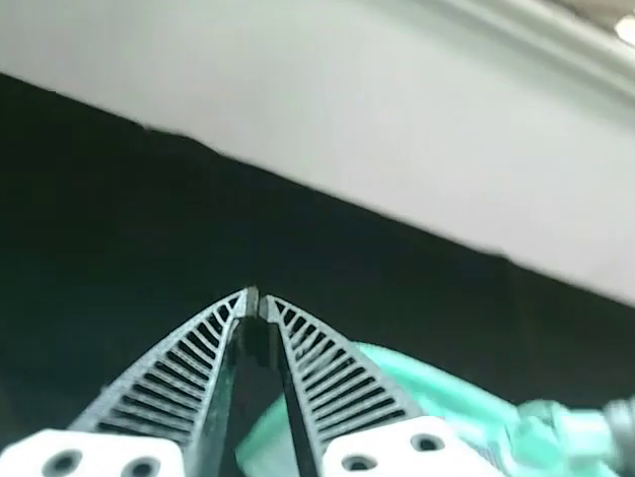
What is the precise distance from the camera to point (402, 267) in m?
0.502

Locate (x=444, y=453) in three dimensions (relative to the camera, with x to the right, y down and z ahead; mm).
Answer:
(20, 34, 74)

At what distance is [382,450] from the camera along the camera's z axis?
0.243 feet

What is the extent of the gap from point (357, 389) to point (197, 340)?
4.1 centimetres

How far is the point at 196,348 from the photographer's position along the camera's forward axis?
0.105m

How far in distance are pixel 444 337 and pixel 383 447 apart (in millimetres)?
360

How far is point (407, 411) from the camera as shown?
0.281 ft

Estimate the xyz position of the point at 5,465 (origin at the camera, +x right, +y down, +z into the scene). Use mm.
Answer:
(-47, 34, 68)

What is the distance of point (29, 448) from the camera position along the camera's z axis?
0.234ft

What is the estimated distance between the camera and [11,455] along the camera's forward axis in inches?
2.74

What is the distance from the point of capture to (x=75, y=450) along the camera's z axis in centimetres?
7.2

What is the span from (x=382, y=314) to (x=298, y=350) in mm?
354

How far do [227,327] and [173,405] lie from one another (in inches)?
1.18

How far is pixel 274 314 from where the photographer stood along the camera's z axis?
4.68 inches

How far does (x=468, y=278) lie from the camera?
47.9 centimetres

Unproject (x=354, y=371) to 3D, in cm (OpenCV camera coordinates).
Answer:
(0.8, 2.9, 9.8)
